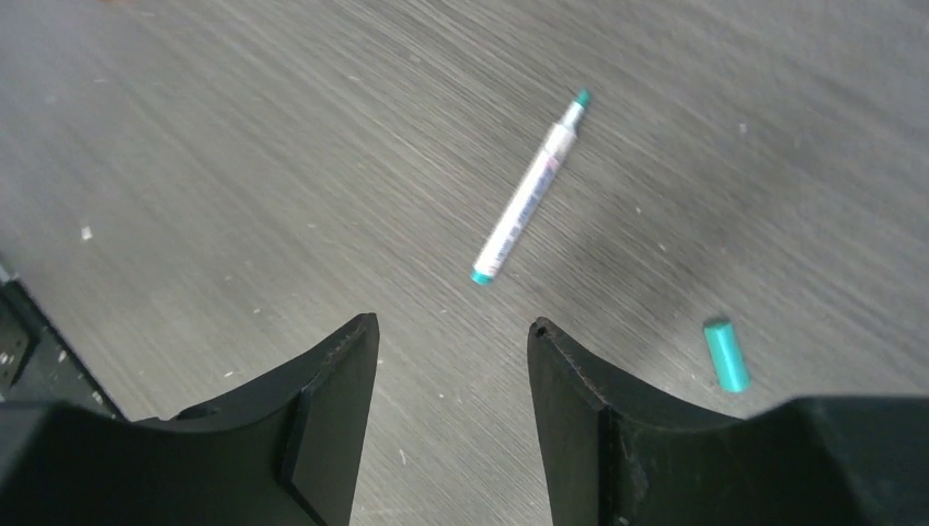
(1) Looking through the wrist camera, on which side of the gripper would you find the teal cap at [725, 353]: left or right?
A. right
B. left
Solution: A
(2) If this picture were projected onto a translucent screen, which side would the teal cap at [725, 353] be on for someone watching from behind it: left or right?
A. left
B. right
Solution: A
